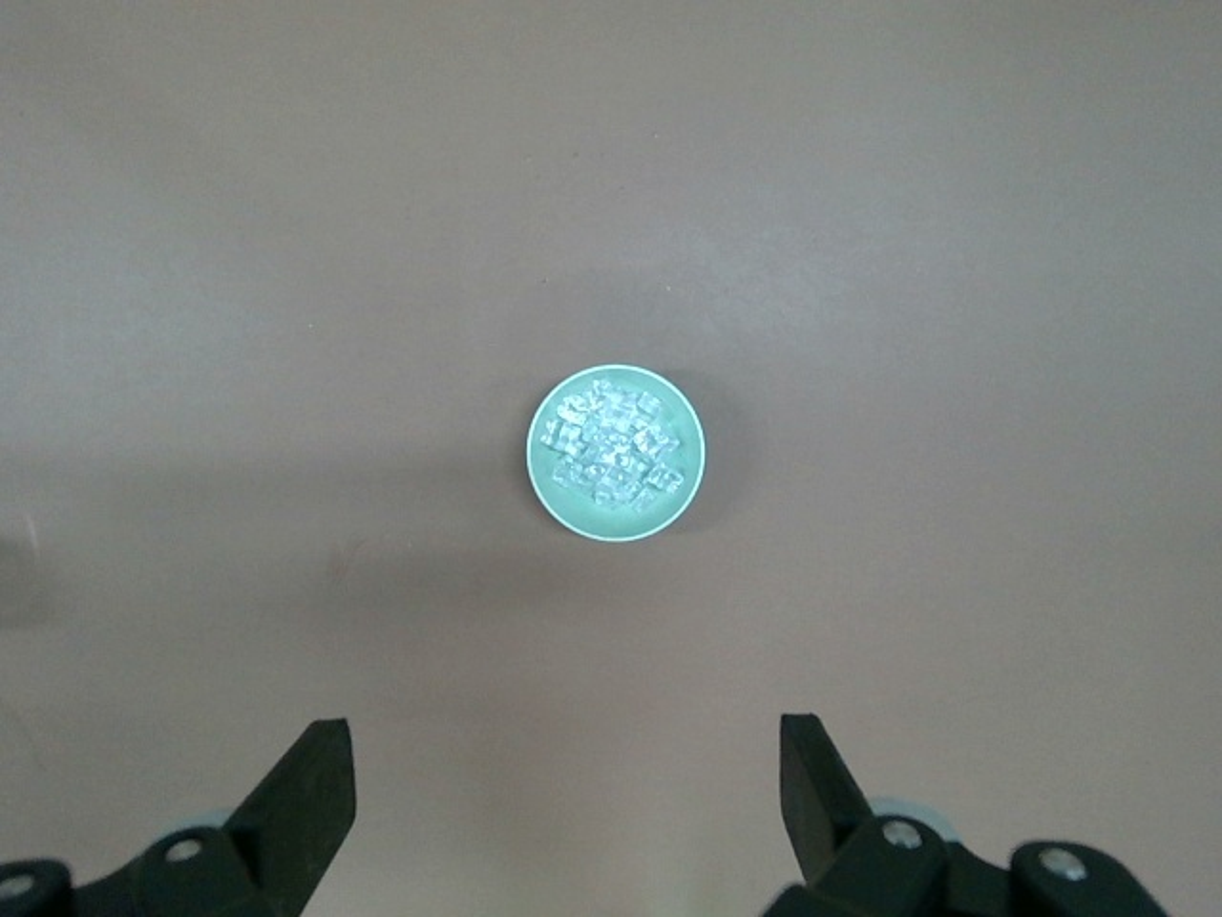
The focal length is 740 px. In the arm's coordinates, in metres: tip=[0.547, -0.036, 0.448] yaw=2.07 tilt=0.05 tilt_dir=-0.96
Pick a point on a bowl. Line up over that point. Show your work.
Bowl: at (545, 480)
Where the gripper would land: (625, 471)
Offset right in the image ~ -0.063 m
Offset up in the image ~ -0.005 m
Image right, in the arm's axes = (cos(yaw), sin(yaw)) = (cos(2.07), sin(2.07)) = (-0.479, 0.878)
Image up, in the arm's axes = (-sin(yaw), cos(yaw)) = (-0.878, -0.479)
Move = offset right * image right + offset up * image up = -0.063 * (-0.479, 0.878) + (-0.005) * (-0.878, -0.479) = (0.035, -0.053) m
Target = tip + move = (0.547, -0.036) + (0.035, -0.053) = (0.582, -0.089) m
Distance to move = sqrt(0.035**2 + (-0.053)**2) = 0.064 m
Lined up already (within 0.02 m)? 0.064 >= 0.02, so no
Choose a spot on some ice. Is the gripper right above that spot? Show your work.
Ice: at (615, 449)
Where the gripper would land: (625, 471)
Offset right in the image ~ -0.007 m
Offset up in the image ~ 0.018 m
Image right, in the arm's axes = (cos(yaw), sin(yaw)) = (cos(2.07), sin(2.07)) = (-0.479, 0.878)
Image up, in the arm's axes = (-sin(yaw), cos(yaw)) = (-0.878, -0.479)
Move = offset right * image right + offset up * image up = -0.007 * (-0.479, 0.878) + 0.018 * (-0.878, -0.479) = (-0.012, -0.015) m
Target = tip + move = (0.547, -0.036) + (-0.012, -0.015) = (0.535, -0.051) m
Distance to move = sqrt((-0.012)**2 + (-0.015)**2) = 0.019 m
Lined up (within 0.02 m)? 0.019 < 0.02, so yes
